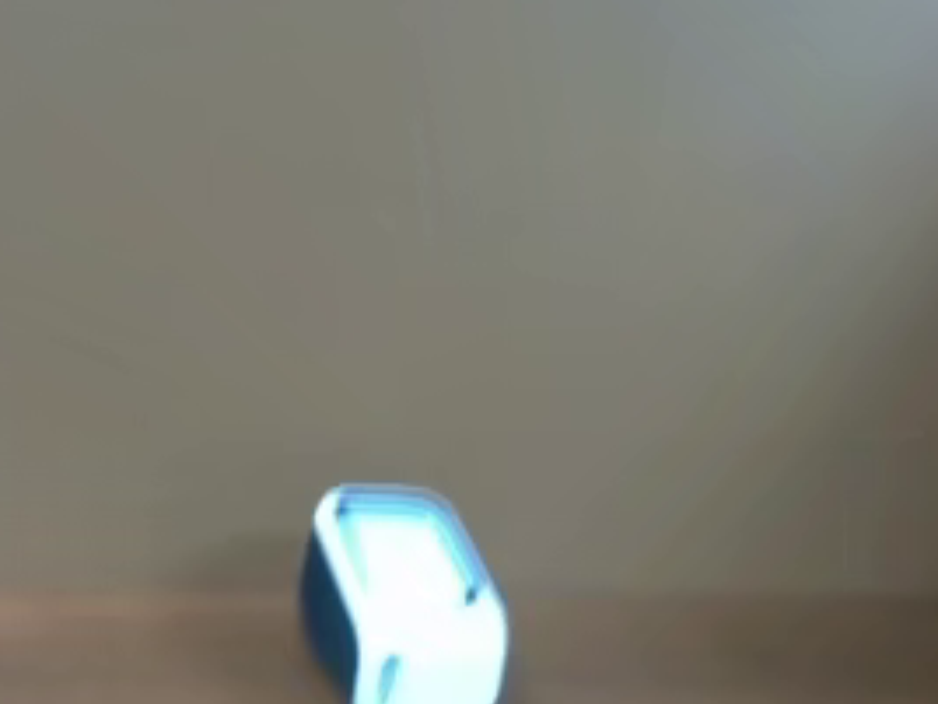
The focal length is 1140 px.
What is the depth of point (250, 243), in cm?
65.2
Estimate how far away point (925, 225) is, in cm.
84.9
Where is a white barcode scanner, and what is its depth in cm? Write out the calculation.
Location: (400, 593)
Edge pixels: (302, 611), (502, 611)
Span in pixels = 502 - 302 = 200 px
Physical span ≈ 11.5 cm
Depth = focal length · physical span / span in pixels = 1140 · 11.5 / 200 = 65.5 cm
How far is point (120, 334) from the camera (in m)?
0.64
